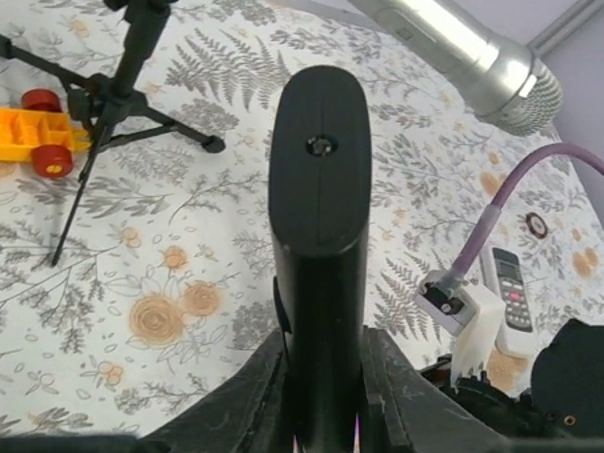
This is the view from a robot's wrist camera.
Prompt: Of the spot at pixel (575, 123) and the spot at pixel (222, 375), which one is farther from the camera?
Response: the spot at pixel (575, 123)

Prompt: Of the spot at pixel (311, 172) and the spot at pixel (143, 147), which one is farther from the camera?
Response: the spot at pixel (143, 147)

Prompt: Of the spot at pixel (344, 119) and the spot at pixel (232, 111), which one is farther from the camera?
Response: the spot at pixel (232, 111)

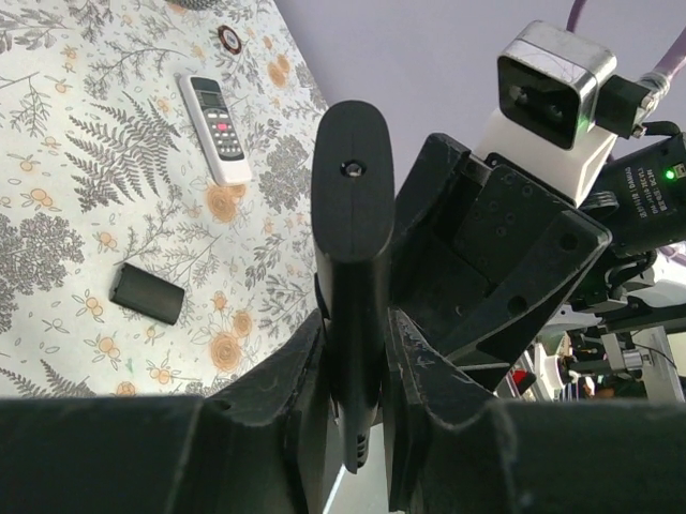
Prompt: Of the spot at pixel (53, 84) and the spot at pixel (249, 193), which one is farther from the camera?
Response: the spot at pixel (249, 193)

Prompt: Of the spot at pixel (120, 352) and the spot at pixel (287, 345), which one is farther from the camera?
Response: the spot at pixel (120, 352)

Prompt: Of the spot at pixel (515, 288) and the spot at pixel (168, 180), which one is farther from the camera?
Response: the spot at pixel (168, 180)

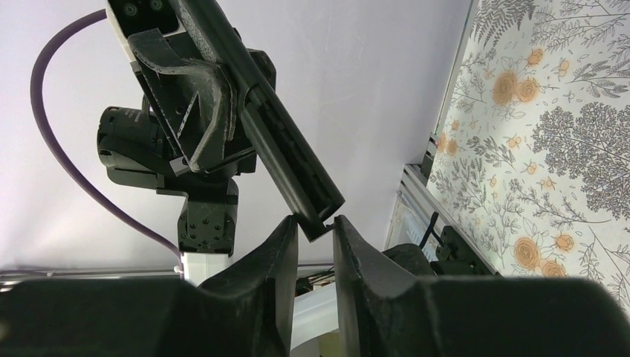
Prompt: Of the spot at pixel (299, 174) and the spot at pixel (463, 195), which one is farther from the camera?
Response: the spot at pixel (463, 195)

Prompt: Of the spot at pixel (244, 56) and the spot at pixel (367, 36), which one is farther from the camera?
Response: the spot at pixel (367, 36)

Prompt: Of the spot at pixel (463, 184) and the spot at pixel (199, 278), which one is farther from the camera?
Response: the spot at pixel (463, 184)

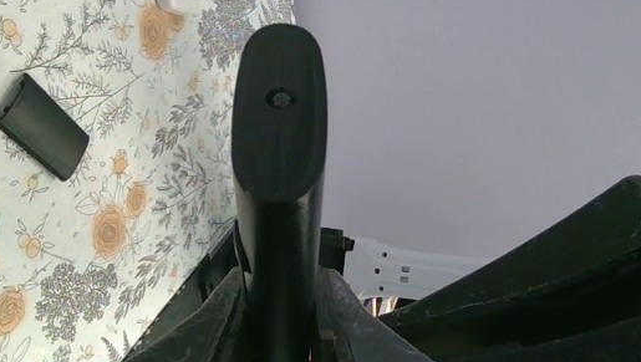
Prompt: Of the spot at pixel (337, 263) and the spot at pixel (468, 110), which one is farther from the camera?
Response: the spot at pixel (468, 110)

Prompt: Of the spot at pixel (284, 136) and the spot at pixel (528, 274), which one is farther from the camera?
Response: the spot at pixel (528, 274)

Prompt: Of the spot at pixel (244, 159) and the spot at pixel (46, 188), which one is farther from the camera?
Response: the spot at pixel (46, 188)

